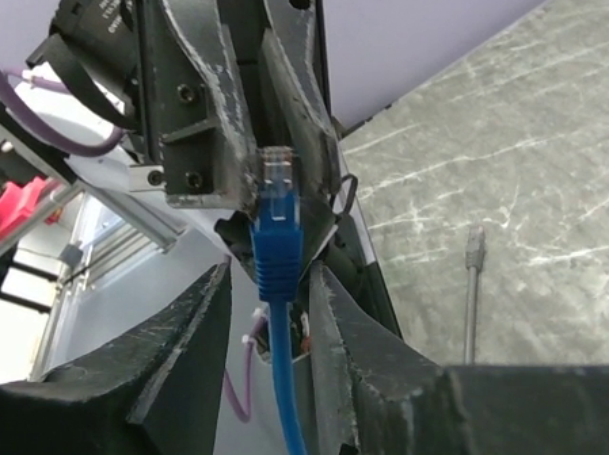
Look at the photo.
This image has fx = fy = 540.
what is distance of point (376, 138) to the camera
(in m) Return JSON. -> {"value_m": 0.646}
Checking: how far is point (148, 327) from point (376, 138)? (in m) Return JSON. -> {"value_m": 0.576}
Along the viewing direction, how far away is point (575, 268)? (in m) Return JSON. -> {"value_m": 0.400}
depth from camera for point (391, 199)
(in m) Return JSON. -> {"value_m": 0.566}
